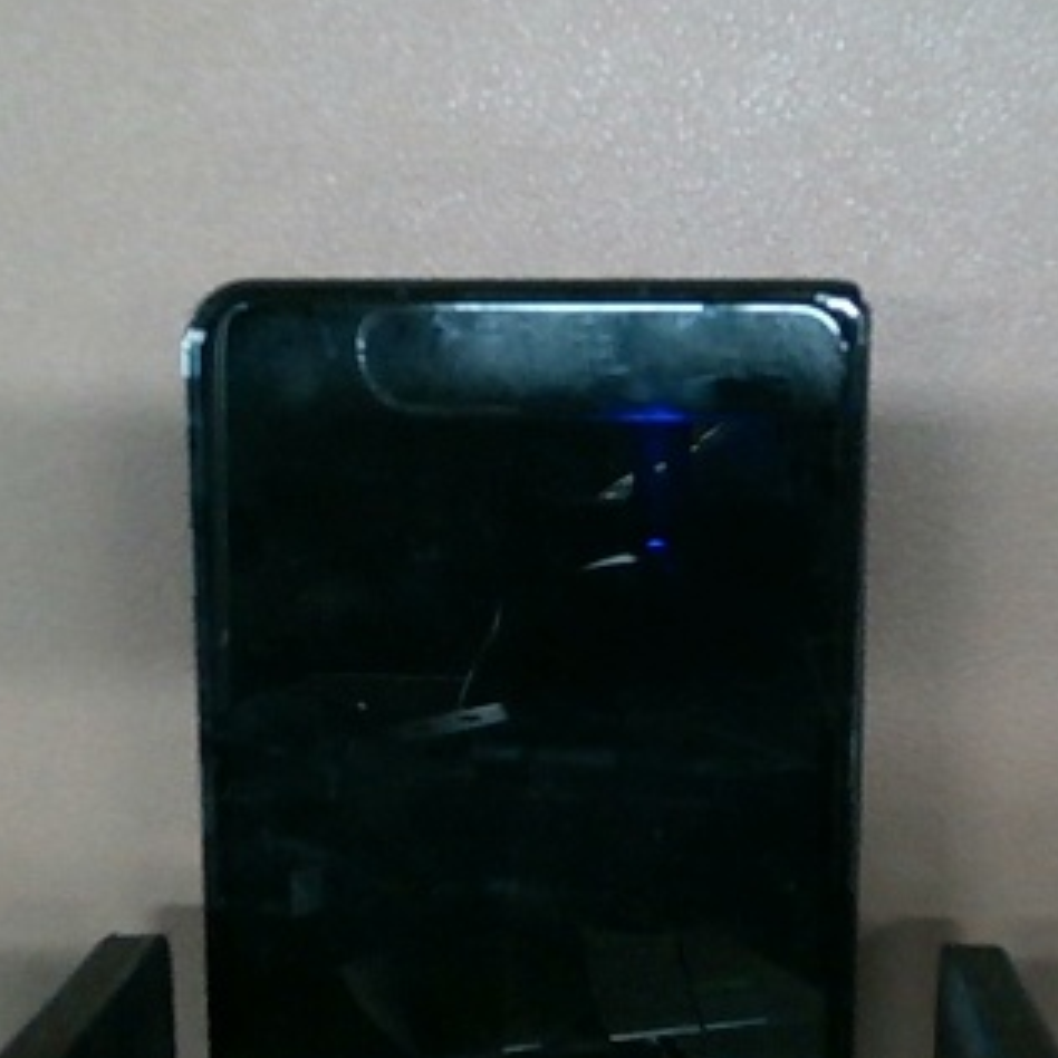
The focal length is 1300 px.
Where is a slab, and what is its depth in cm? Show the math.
Position in the image: (530, 731)
Endpoints: (202, 775), (858, 775)
Size in pixels = 858 − 202 = 656 px
Real size ≈ 6.9 cm
Distance from the camera = focal length × real size ÷ size in pixels = 1300 × 6.9 ÷ 656 = 13.7 cm
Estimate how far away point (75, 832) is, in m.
0.151
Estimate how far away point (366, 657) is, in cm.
13.4
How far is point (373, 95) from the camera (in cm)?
13.9
